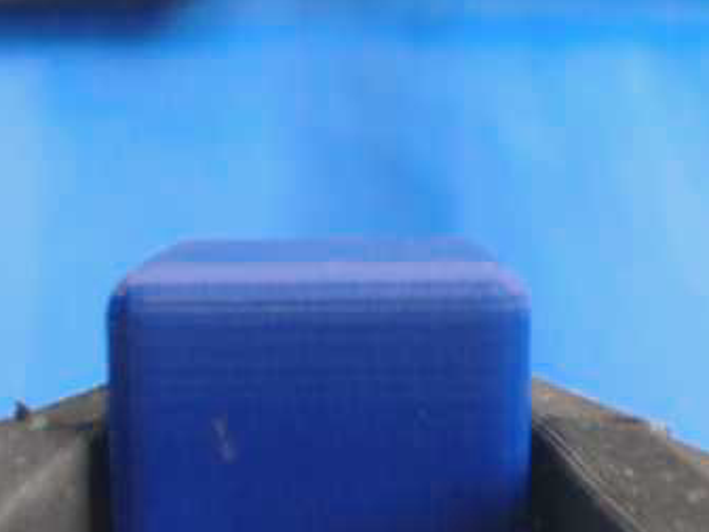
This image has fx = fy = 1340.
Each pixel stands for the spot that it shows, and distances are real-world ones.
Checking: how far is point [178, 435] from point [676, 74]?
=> Roughly 49.3 cm in a straight line.
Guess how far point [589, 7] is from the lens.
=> Somewhere near 60.7 cm.
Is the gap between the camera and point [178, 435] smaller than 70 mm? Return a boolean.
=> false
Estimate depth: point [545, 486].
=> It's roughly 13.8 cm from the lens.
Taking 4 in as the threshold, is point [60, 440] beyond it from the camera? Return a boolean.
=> true
